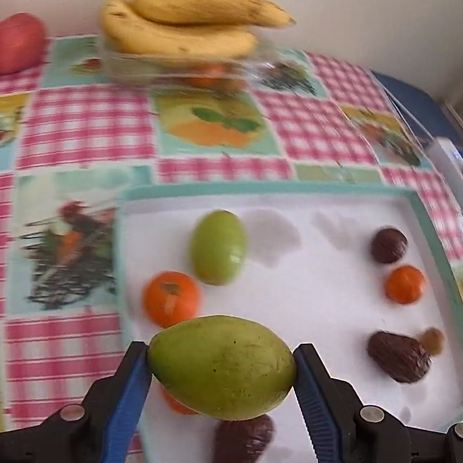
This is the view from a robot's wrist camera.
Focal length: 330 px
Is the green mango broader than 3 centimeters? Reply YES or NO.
YES.
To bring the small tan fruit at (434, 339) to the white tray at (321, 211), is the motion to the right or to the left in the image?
Left.
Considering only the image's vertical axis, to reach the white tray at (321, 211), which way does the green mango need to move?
Up.
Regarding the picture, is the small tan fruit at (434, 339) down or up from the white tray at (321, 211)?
Down.
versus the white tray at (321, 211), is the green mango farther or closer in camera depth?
Closer.
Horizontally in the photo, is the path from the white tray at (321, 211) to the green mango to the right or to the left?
Left.
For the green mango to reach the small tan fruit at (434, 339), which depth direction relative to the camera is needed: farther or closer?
Farther.
